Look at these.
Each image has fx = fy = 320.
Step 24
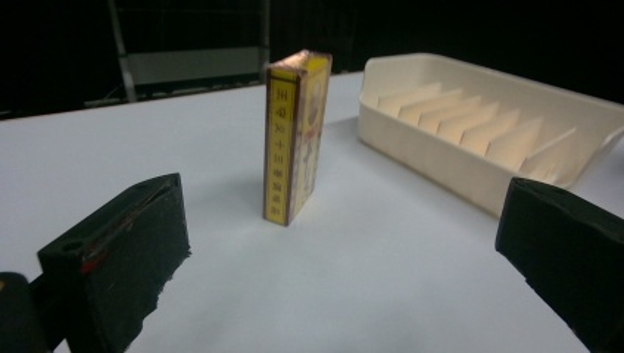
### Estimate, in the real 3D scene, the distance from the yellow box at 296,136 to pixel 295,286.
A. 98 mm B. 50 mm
A

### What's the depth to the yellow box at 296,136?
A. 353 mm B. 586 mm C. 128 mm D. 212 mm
D

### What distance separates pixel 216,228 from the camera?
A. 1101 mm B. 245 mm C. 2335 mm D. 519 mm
B

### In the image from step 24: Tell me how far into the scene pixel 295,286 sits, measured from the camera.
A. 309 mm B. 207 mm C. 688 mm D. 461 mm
B

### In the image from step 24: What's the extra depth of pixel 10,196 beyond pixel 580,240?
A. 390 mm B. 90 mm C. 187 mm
C

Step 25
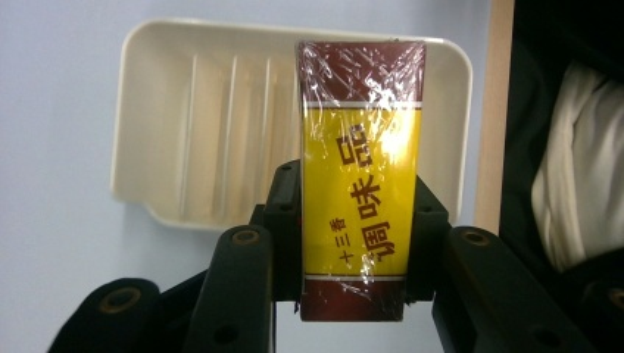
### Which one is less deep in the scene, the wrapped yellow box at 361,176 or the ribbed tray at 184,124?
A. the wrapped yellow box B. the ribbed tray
A

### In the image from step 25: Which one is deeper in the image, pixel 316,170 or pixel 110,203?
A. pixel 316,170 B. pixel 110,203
B

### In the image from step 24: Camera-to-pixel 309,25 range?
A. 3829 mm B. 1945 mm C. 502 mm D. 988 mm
B

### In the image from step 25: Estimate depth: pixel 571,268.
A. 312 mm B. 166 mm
A

